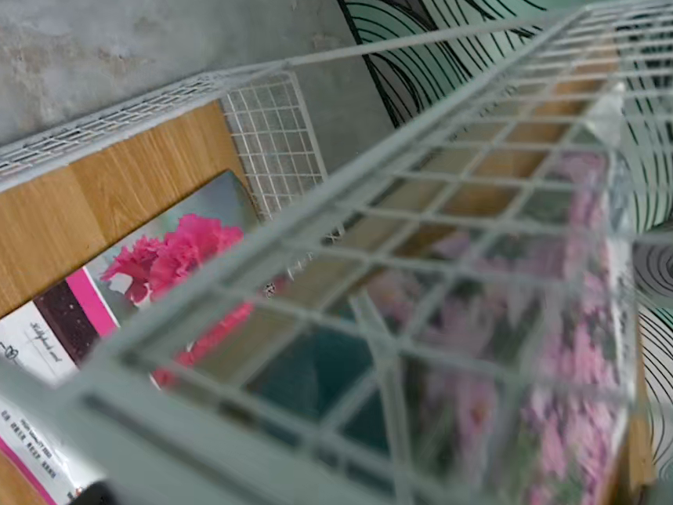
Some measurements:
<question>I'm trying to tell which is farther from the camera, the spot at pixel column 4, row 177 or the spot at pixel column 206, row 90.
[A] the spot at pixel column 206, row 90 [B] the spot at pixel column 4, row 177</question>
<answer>A</answer>
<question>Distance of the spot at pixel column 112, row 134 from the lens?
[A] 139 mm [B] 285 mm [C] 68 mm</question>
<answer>B</answer>
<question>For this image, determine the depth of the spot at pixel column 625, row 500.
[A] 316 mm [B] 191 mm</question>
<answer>B</answer>
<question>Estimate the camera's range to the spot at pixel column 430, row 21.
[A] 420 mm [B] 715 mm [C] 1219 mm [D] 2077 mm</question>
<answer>A</answer>
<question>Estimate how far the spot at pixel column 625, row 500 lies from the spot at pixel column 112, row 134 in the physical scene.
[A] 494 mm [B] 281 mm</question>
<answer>B</answer>
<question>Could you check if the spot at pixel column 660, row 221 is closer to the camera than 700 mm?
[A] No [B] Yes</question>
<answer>B</answer>
